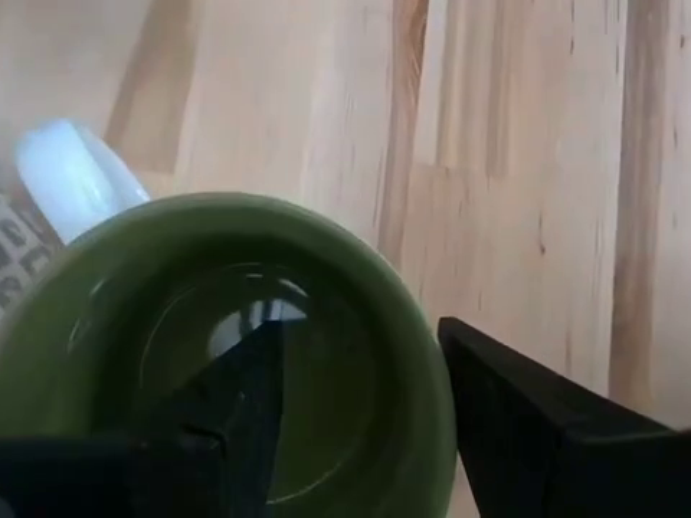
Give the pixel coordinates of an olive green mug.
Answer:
(206,354)

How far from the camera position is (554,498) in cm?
6.3

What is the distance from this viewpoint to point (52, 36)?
0.601 ft

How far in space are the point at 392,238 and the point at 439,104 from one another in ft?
0.20

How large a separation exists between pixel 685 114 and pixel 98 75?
9.75 inches

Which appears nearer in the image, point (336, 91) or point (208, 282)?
point (208, 282)

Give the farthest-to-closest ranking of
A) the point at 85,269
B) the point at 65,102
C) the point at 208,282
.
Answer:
the point at 65,102 > the point at 208,282 > the point at 85,269

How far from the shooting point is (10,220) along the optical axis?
0.447 ft

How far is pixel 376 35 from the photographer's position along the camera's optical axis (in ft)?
0.65

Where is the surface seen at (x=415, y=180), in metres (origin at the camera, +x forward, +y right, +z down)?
(0.191, 0.028, -0.032)

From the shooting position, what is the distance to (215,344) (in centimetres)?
14.1

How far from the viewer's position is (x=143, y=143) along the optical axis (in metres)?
0.18

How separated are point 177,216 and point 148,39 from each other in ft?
0.43

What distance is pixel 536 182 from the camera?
196 mm

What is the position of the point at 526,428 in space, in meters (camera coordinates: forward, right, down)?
(0.069, 0.026, 0.025)

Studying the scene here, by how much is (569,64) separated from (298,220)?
168 mm

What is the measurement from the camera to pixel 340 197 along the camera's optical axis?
0.613 ft

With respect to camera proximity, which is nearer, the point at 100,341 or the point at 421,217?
the point at 100,341
